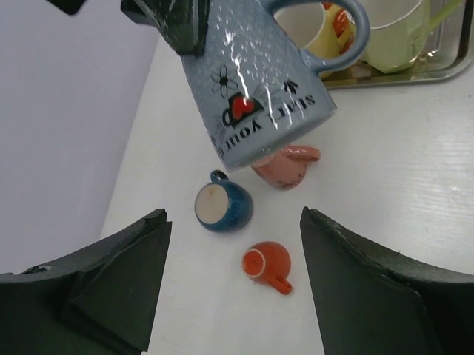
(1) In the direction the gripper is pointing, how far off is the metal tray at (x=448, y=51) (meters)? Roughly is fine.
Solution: 0.28 meters.
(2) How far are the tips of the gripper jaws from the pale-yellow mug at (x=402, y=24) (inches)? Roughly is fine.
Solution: 12 inches.
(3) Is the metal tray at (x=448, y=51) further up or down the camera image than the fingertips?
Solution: Up.
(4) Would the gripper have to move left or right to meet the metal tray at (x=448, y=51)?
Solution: Right.
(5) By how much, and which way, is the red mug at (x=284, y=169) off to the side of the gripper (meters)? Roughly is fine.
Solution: 0.06 meters right.
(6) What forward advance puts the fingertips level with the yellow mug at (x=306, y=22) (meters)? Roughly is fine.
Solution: 0.35 meters.
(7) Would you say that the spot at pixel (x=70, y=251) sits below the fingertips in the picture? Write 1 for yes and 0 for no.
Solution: 1.
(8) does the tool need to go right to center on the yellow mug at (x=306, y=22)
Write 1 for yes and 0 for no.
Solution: 1
